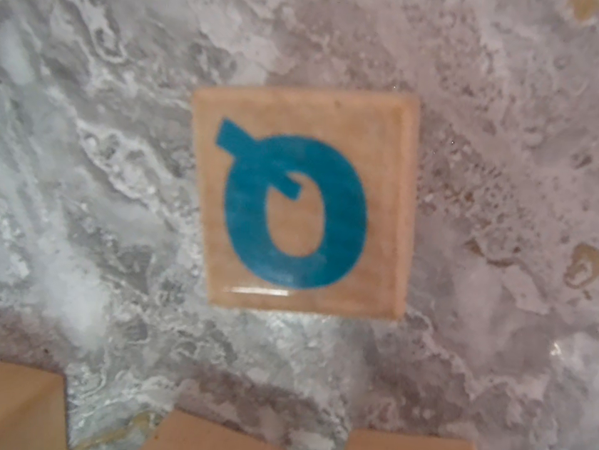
(1) Give me the range from the camera to point 107,68.
1: 10 centimeters
2: 22 centimeters
Solution: 1: 10 centimeters
(2) Depth-wise, point 220,193 or point 389,413: which comes first?
1: point 389,413
2: point 220,193
Solution: 2: point 220,193
(3) What margin of depth does point 323,439 have over point 346,150?
1: 3 centimeters
2: 5 centimeters
Solution: 2: 5 centimeters
